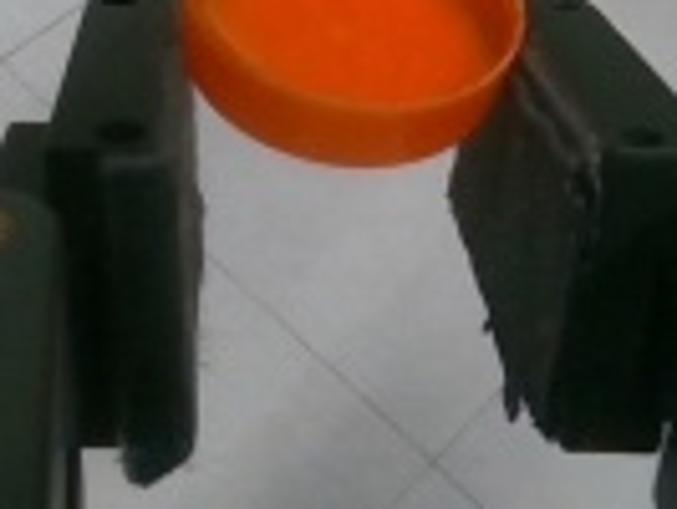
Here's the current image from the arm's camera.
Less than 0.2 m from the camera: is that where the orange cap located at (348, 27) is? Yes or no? yes
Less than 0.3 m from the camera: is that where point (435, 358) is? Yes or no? yes
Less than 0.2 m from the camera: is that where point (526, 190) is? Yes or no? yes
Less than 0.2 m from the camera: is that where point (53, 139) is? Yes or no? yes
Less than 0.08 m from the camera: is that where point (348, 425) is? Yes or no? no
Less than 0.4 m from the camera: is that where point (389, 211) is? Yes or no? yes
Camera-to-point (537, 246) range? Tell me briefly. Point (537, 246) is at a depth of 0.094 m.
